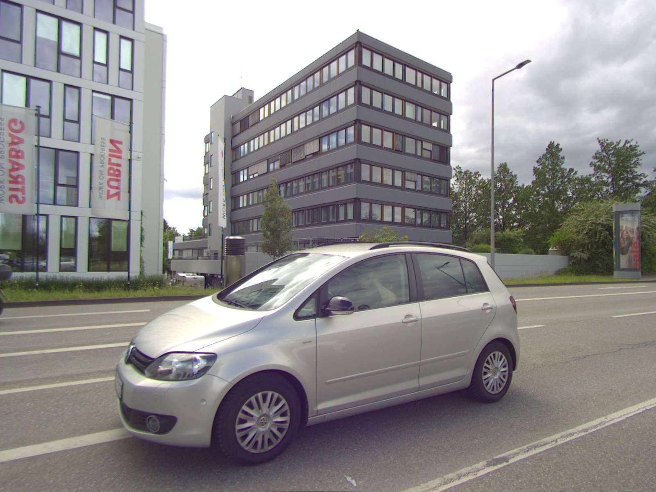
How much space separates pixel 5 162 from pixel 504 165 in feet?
211

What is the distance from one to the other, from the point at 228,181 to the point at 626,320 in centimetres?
5281

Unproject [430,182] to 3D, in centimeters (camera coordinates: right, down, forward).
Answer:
(1050, -629, 4188)

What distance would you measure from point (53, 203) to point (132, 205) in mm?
4000

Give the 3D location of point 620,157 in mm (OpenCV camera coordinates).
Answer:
(33766, -9847, 47708)

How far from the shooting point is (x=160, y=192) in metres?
30.6

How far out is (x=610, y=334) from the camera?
7810 mm

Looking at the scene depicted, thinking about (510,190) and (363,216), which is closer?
(363,216)

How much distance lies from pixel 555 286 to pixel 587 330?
439 inches

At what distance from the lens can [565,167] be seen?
5555 centimetres

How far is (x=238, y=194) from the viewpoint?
5512 cm

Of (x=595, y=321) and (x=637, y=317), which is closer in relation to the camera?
(x=595, y=321)

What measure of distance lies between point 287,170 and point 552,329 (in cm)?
3838

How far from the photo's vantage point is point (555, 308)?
11.4 meters

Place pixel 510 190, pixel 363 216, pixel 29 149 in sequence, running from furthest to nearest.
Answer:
pixel 510 190 > pixel 363 216 > pixel 29 149

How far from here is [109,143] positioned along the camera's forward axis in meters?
17.0

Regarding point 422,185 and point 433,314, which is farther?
point 422,185

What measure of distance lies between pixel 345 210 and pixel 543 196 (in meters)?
34.7

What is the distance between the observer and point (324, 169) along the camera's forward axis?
132 ft

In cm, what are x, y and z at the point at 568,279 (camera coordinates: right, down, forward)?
(1278, 171, 2175)

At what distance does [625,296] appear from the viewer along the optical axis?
15048 millimetres

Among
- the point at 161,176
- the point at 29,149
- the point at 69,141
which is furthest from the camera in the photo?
the point at 161,176

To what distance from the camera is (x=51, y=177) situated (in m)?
21.6
